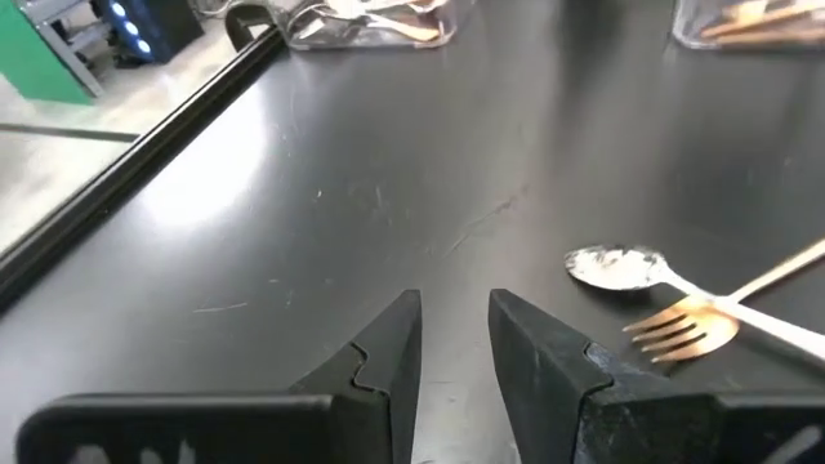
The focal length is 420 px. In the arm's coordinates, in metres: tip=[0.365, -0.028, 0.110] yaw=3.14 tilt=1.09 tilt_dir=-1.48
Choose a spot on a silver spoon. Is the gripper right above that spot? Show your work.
Silver spoon: at (619, 268)
Where the gripper would land: (483, 438)
Offset right in the image ≈ 0.083 m
Offset up in the image ≈ 0.079 m
Image right, in the arm's axes = (cos(yaw), sin(yaw)) = (cos(3.14), sin(3.14)) = (-1.000, 0.002)
Image up, in the arm's axes = (-sin(yaw), cos(yaw)) = (-0.002, -1.000)
Move = offset right · image right + offset up · image up = 0.083 · (-1.000, 0.002) + 0.079 · (-0.002, -1.000) = (-0.083, -0.079) m
New position = tip + move = (0.365, -0.028) + (-0.083, -0.079) = (0.282, -0.107) m
Distance to move = √((-0.083)² + (-0.079)²) = 0.115 m
Lined up (within 0.02 m)? 0.115 ≥ 0.02, so no
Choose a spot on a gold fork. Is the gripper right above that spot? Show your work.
Gold fork: at (682, 331)
Where the gripper would land: (483, 438)
Offset right in the image ≈ 0.102 m
Offset up in the image ≈ 0.041 m
Image right, in the arm's axes = (cos(yaw), sin(yaw)) = (cos(3.14), sin(3.14)) = (-1.000, 0.002)
Image up, in the arm's axes = (-sin(yaw), cos(yaw)) = (-0.002, -1.000)
Move = offset right · image right + offset up · image up = 0.102 · (-1.000, 0.002) + 0.041 · (-0.002, -1.000) = (-0.102, -0.041) m
New position = tip + move = (0.365, -0.028) + (-0.102, -0.041) = (0.263, -0.069) m
Distance to move = √((-0.102)² + (-0.041)²) = 0.110 m
Lined up (within 0.02 m)? 0.110 ≥ 0.02, so no
